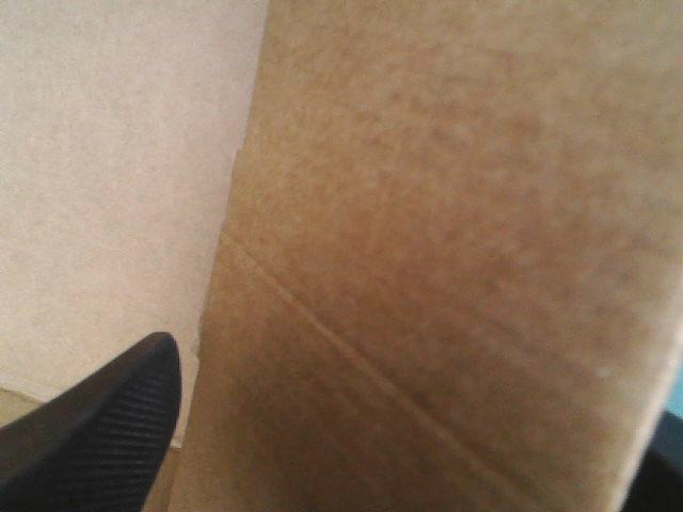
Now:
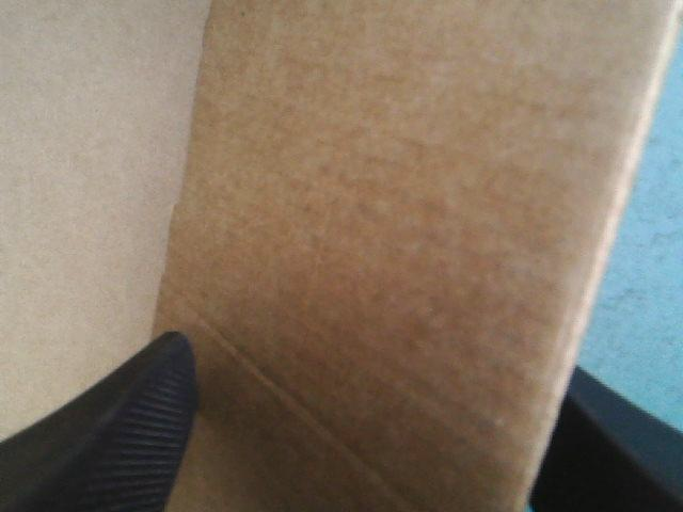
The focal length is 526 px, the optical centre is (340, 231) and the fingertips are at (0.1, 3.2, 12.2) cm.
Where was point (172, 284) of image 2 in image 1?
[231, 232]
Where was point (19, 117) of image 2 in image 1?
[59, 61]
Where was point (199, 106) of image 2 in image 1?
[267, 44]
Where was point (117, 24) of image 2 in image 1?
out of view
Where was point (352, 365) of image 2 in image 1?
[420, 311]
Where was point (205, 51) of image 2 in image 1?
out of view
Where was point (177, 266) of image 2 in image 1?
[237, 213]
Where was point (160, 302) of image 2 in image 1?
[219, 252]
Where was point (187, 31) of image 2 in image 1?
out of view
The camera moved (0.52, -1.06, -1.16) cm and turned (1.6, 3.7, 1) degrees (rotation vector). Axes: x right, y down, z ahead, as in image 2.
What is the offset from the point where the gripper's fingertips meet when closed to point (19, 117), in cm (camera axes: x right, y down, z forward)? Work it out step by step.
In image 1: (59, 61)
Lens distortion: small
Corrected for the turn = (59, 61) rotated by (-1.6, -3.7, -1) degrees = (13, 76)
Parallax in y = 76 - 117 = -41 px
Pixels from centre = 76 - 231 = -155 px
Depth = (focal length * move down - pixels from centre * move ahead) / parallax = (526 * (-1.06) - (-155) * (-1.16)) / (-41) = (-557.56 - 179.8) / (-41) = -737.36 / (-41) = 18.0 cm
Right of the camera: about -10.8 cm
Down from the camera: about -3.8 cm
From the fingertips = (right, down, depth) - fingertips = (-10.8, -3.8, 18.0) - (0.1, 3.2, 12.2) = (-10.9, -7.0, 5.8) cm
Between the fingers? no
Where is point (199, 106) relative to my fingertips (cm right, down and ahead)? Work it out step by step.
In image 1: (267, 44)
Lens distortion: small
Corrected for the turn = (267, 44) rotated by (-1.6, -3.7, -1) degrees = (230, 60)
Parallax in y = 60 - 106 = -46 px
Pixels from centre = 60 - 231 = -171 px
Depth = (focal length * move down - pixels from centre * move ahead) / parallax = (526 * (-1.06) - (-171) * (-1.16)) / (-46) = (-557.56 - 198.36) / (-46) = -755.92 / (-46) = 16.4 cm
Right of the camera = (x - centre x) * depth / focal length = (199 - 340) * 16.4 / 526 = -4.4 cm
Down from the camera = (y - centre y) * depth / focal length = (106 - 231) * 16.4 / 526 = -3.9 cm
From the fingertips = (right, down, depth) - fingertips = (-4.4, -3.9, 16.4) - (0.1, 3.2, 12.2) = (-4.5, -7.1, 4.2) cm
Between the fingers? no
